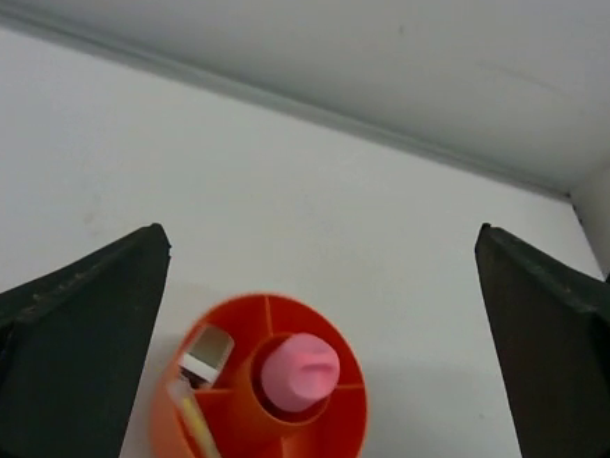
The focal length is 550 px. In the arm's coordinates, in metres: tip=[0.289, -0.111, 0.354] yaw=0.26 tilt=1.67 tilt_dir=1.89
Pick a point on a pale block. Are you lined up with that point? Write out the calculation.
Pale block: at (206, 357)
Spot straight below the gripper: below the picture
Offset right in the picture: about 0.041 m
Offset up in the picture: about 0.093 m
Picture right, in the arm's axes = (cos(yaw), sin(yaw)) = (cos(0.26), sin(0.26)) = (0.966, 0.257)
Picture up, in the arm's axes = (-sin(yaw), cos(yaw)) = (-0.257, 0.966)
Move = offset right * picture right + offset up * picture up = 0.041 * (0.966, 0.257) + 0.093 * (-0.257, 0.966) = (0.016, 0.100) m
Goal = tip + move = (0.289, -0.111) + (0.016, 0.100) = (0.305, -0.011) m
Length of the move = sqrt(0.016^2 + 0.100^2) = 0.101 m
Lined up (within 0.02 m)? 0.101 >= 0.02, so no
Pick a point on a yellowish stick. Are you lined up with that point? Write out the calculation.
Yellowish stick: at (209, 444)
Spot straight below the gripper: below the picture
Offset right in the picture: about 0.059 m
Offset up in the picture: about 0.041 m
Picture right, in the arm's axes = (cos(yaw), sin(yaw)) = (cos(0.26), sin(0.26)) = (0.966, 0.257)
Picture up, in the arm's axes = (-sin(yaw), cos(yaw)) = (-0.257, 0.966)
Move = offset right * picture right + offset up * picture up = 0.059 * (0.966, 0.257) + 0.041 * (-0.257, 0.966) = (0.046, 0.055) m
Goal = tip + move = (0.289, -0.111) + (0.046, 0.055) = (0.335, -0.056) m
Length of the move = sqrt(0.046^2 + 0.055^2) = 0.072 m
Lined up (within 0.02 m)? 0.072 >= 0.02, so no
